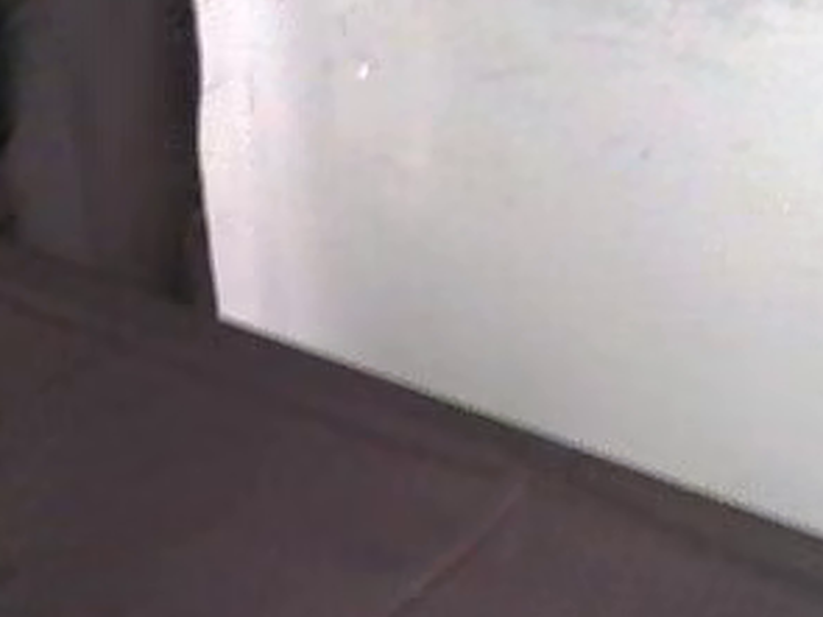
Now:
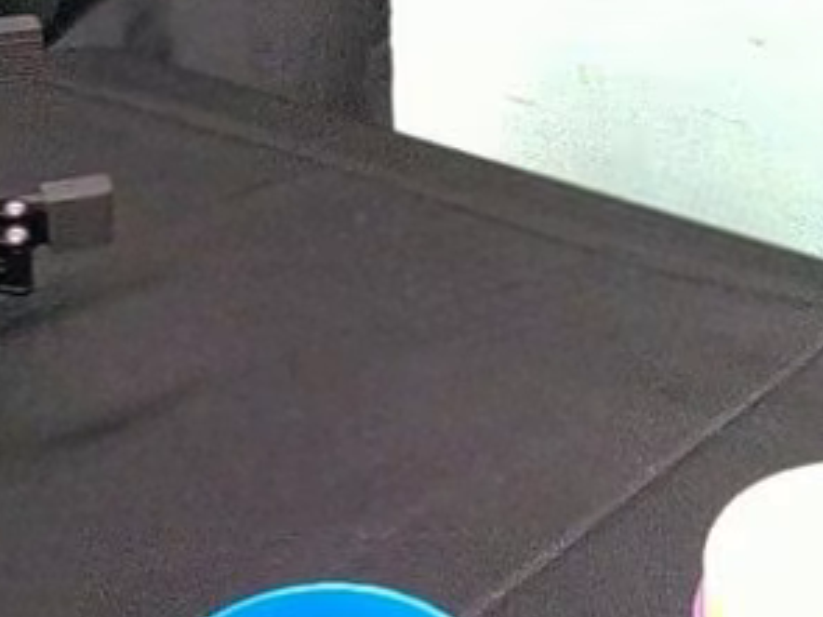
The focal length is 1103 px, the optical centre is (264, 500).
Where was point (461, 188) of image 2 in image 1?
[242, 368]
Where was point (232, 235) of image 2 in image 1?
[47, 422]
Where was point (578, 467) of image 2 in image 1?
out of view
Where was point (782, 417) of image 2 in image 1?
[462, 578]
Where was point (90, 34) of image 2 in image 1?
out of view
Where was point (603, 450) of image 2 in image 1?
[323, 615]
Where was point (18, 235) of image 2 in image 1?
out of view
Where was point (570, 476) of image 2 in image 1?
out of view
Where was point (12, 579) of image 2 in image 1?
out of view
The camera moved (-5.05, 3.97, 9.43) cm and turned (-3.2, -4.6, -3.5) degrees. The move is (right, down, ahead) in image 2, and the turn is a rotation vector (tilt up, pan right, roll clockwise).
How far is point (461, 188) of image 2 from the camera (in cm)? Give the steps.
Match in image 1: (242, 368)
Lens distortion: small
Without the rotation = (242, 368) rotated by (3.2, 4.6, 3.5) degrees = (341, 306)
Disparity in x = 341 - 461 = -120 px
Pixels from centre = 341 - 264 = 77 px
Depth = (focal length * move right - pixels from centre * move ahead) / disparity = (1103 * (-5.05) - 77 * 9.43) / (-120) = (-5570.15 - 726.11) / (-120) = -6296.26 / (-120) = 52.5 cm
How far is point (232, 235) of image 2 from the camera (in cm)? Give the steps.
Match in image 1: (47, 422)
Lens distortion: small
Without the rotation = (47, 422) rotated by (3.2, 4.6, 3.5) degrees = (144, 351)
Disparity in y = 351 - 235 = 116 px
Pixels from centre = 351 - 500 = -149 px
Depth = (focal length * move down - pixels from centre * move ahead) / disparity = (1103 * 3.97 - (-149) * 9.43) / 116 = (4378.91 - (-1405.07)) / 116 = 5783.98 / 116 = 49.9 cm
